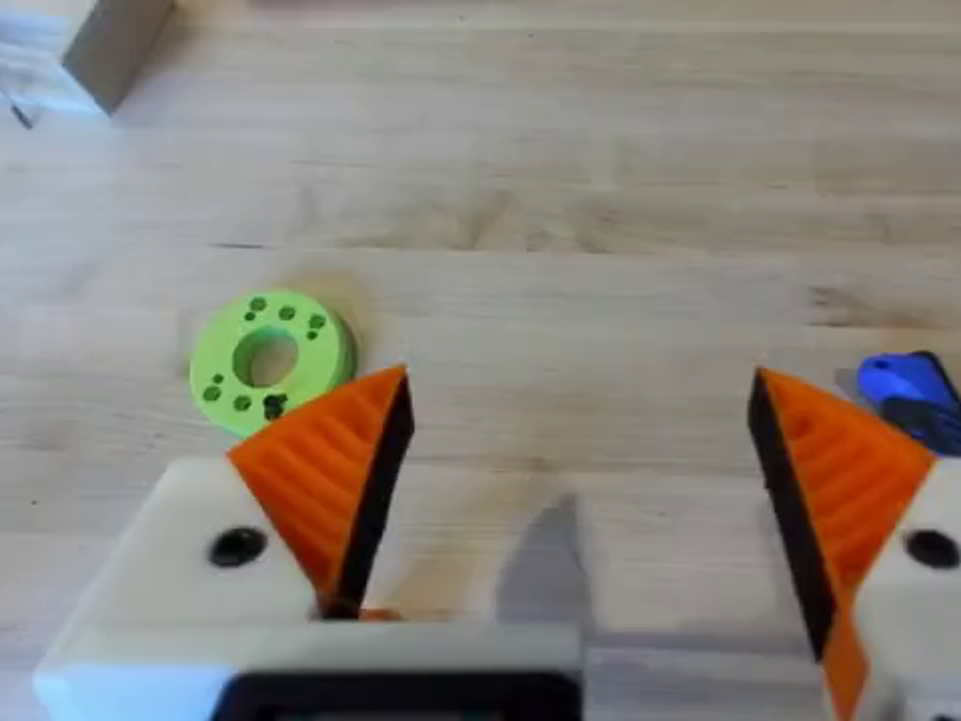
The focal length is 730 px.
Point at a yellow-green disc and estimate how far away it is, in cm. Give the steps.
Pixel: (275, 317)
Edge pixels: (192, 396), (335, 315)
Apparent size = √((335 − 192)² + (396 − 315)²) = 164 px
True size ≈ 9.0 cm
Distance = focal length × true size / apparent size = 730 × 9.0 / 164 = 40.1 cm
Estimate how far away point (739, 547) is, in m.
0.390
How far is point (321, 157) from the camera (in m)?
0.495
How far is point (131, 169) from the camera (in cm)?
49.7
